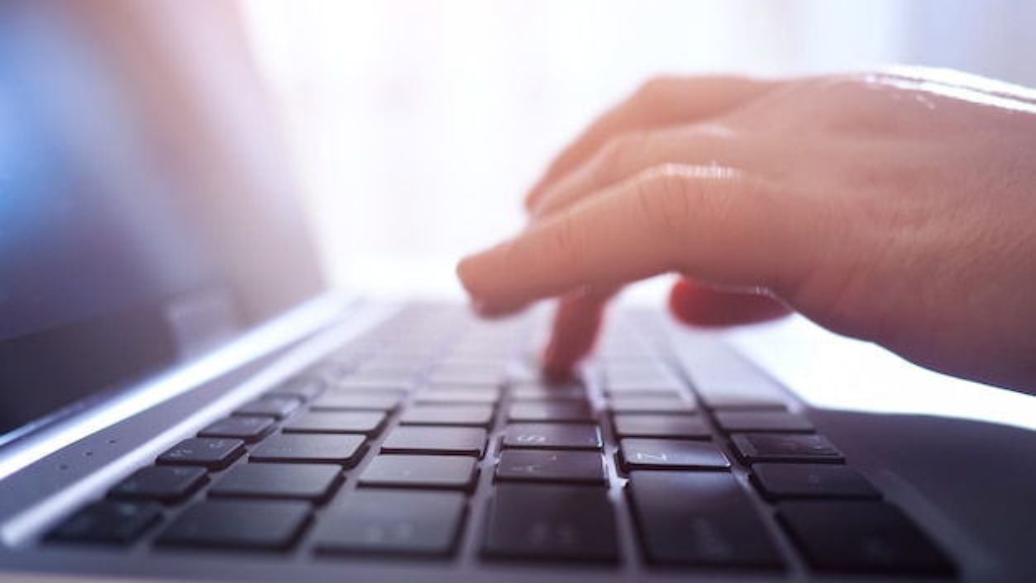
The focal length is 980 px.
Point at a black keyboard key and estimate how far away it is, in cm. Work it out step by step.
Location: (861, 539)
Edges: (780, 519), (952, 563)
Apparent span = sqrt((952 - 780)**2 + (563 - 519)**2) = 178 px
Real span ~ 1.8 cm
Distance from the camera = focal length * real span / apparent span = 980 * 1.8 / 178 = 9.9 cm
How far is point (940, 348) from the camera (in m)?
0.14
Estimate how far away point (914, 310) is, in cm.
14.0
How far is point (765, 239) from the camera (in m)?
0.15
